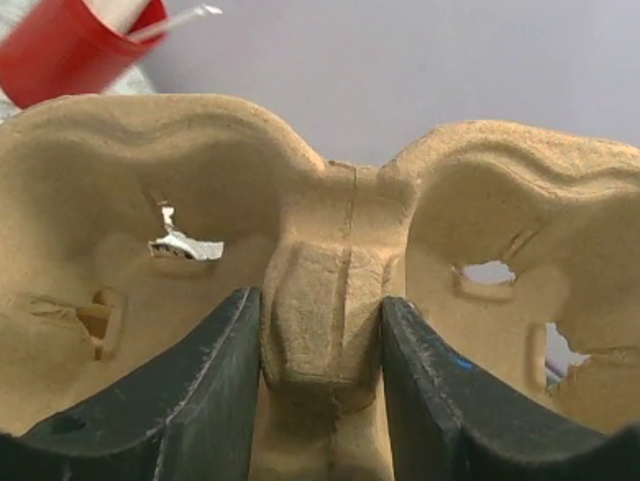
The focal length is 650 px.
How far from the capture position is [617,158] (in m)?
0.159

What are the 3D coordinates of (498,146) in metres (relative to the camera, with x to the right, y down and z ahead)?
(0.043, -0.023, 0.155)

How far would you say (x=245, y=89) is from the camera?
810mm

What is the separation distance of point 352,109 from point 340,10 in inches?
4.39

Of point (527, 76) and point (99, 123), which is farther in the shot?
point (527, 76)

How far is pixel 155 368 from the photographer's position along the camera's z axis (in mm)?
97

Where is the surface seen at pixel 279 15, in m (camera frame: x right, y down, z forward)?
(-0.047, -0.266, 0.756)

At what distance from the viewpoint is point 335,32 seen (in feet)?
2.405

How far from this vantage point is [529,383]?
7.27 inches

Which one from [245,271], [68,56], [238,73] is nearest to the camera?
[245,271]

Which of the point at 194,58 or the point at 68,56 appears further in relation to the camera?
the point at 194,58

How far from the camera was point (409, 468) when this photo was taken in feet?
0.306

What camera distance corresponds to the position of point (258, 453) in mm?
144

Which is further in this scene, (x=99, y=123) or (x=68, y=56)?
(x=68, y=56)

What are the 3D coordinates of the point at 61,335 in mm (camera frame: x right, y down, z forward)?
(-71, 26, 177)

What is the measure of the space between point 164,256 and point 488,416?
0.128 metres

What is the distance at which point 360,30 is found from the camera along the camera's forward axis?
2.360ft

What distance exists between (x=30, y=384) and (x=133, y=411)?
10.7 centimetres

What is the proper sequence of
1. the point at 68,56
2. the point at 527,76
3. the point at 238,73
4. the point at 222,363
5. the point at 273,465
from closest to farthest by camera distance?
1. the point at 222,363
2. the point at 273,465
3. the point at 68,56
4. the point at 527,76
5. the point at 238,73

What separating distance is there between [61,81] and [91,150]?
0.521 m

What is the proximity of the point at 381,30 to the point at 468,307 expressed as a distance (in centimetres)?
58.1

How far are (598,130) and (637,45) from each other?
8.8 centimetres

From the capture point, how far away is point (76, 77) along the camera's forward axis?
2.050ft
